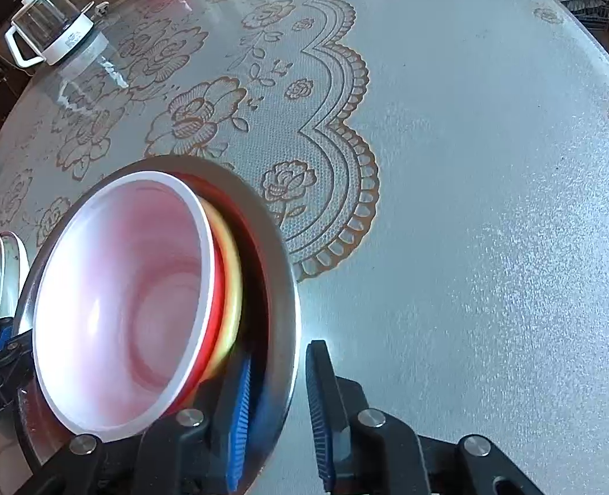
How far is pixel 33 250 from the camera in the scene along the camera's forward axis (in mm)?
267

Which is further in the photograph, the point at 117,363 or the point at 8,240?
the point at 8,240

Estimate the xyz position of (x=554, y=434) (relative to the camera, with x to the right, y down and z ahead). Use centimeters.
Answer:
(10.6, 7.6, 10.3)

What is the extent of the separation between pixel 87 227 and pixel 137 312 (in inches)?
1.95

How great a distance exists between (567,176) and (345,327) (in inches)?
5.53

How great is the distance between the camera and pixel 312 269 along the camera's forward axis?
0.169 metres

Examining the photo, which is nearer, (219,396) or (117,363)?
(219,396)

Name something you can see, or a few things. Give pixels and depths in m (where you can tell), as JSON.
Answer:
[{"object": "steel basin", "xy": [280, 281], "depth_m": 0.114}, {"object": "table", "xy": [516, 199], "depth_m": 0.149}, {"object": "glass kettle", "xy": [48, 26]}]

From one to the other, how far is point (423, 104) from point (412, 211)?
75 millimetres

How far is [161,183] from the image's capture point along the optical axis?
0.129 metres

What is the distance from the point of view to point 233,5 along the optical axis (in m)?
0.334

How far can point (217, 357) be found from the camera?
0.101 m

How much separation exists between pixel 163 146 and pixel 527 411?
0.936 ft

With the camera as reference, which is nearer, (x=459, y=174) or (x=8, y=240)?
(x=459, y=174)

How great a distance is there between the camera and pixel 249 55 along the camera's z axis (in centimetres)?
26.9

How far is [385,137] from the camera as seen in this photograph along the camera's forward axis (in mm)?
188

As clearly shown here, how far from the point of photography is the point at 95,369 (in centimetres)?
14.1

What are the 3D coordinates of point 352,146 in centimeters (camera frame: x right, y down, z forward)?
(2.8, -5.7, 19.2)
